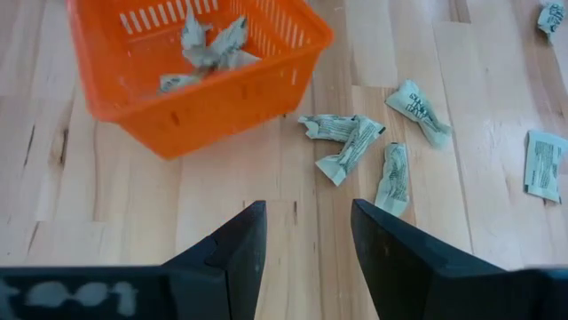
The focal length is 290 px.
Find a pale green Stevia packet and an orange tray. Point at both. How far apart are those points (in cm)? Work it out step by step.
Pale green Stevia packet: at (335, 164), depth ≈ 21.0 cm
Orange tray: at (127, 30), depth ≈ 21.7 cm
Gap in the image plane ≈ 18.7 cm
Depth gap = 21.7 − 21.0 = 0.7 cm
Straight-line distance = √(gap in the image plane² + depth gap²) = √(18.7² + 0.7²) = 18.7 cm
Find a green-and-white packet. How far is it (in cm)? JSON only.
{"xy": [547, 148], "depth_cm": 25.4}
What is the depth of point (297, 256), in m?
0.199
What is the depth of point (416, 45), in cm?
26.7
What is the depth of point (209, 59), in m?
0.212
